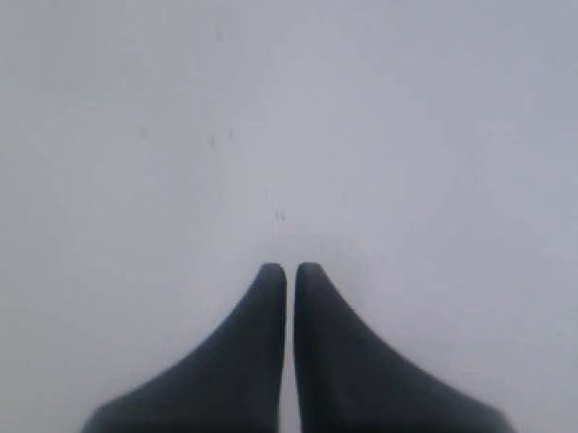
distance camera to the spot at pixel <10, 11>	62.6cm.
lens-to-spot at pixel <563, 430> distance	72.7cm.
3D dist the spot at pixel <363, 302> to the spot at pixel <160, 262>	29.4cm.
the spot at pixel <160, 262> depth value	66.3cm.
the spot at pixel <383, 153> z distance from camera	67.6cm.
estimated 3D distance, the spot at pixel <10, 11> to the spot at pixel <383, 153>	54.3cm.
